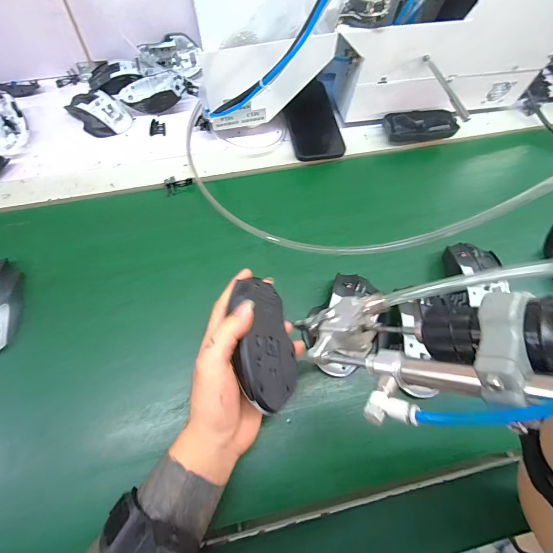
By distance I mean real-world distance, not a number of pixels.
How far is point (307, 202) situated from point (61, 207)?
427 millimetres

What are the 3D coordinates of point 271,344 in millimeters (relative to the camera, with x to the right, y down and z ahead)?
(-7, 59, 310)

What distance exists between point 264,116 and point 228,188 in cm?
14.2

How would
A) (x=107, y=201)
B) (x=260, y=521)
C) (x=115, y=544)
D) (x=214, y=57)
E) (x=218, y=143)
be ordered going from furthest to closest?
(x=218, y=143), (x=107, y=201), (x=214, y=57), (x=260, y=521), (x=115, y=544)

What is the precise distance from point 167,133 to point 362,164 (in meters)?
0.36

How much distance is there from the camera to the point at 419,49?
17.14 inches

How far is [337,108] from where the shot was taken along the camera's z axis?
0.53 meters

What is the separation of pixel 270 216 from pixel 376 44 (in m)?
0.32

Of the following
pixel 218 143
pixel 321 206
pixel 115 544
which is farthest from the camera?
pixel 321 206

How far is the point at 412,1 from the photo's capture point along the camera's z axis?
40.6 centimetres

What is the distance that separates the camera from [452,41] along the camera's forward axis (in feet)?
1.42

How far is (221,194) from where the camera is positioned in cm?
55.9

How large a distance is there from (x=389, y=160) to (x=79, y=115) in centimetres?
55.4

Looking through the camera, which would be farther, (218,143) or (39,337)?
(218,143)

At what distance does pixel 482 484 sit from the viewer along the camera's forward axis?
344 millimetres

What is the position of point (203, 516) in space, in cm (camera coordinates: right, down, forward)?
(-5.9, 18.1, 27.1)

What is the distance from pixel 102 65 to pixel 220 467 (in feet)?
2.10

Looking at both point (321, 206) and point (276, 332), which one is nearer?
point (276, 332)

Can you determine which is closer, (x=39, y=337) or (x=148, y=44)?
(x=39, y=337)

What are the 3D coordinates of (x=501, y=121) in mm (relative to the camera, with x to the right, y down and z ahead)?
(376, -266, 563)

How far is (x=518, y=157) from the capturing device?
576 mm

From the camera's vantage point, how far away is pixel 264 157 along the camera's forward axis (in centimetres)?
50.3

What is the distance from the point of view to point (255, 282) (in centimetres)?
31.8
